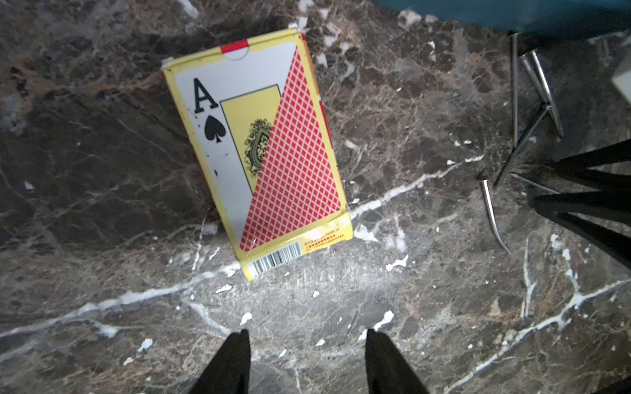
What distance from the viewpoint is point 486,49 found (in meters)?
0.18

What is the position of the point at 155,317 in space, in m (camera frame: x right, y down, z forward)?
(-0.088, 0.062, 0.143)

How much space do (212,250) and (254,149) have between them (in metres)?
0.06

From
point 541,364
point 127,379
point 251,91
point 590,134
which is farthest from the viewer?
point 541,364

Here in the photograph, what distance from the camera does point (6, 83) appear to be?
109 mm

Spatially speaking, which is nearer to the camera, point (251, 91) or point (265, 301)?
point (251, 91)

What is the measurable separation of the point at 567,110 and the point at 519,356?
8.04 inches

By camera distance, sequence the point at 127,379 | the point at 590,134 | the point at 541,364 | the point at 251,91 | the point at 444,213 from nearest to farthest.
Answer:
the point at 251,91 → the point at 127,379 → the point at 444,213 → the point at 590,134 → the point at 541,364

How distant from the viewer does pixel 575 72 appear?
0.700ft

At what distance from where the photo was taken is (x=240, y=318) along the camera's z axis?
15.8 centimetres

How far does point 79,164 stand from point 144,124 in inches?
1.33

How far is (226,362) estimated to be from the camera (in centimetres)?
7.7

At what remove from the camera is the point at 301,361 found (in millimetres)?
176

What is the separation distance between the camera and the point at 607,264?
0.872ft

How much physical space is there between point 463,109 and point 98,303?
0.25 m

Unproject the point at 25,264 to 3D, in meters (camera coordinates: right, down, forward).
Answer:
(-0.137, 0.030, 0.121)

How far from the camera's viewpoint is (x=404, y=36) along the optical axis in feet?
0.54

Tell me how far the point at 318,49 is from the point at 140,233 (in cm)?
13.4

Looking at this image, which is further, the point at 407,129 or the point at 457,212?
the point at 457,212

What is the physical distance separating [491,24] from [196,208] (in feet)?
0.69

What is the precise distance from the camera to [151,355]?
14.5 cm

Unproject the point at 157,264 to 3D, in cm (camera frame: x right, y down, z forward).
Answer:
(-8.5, 3.4, 13.9)

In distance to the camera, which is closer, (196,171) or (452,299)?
(196,171)
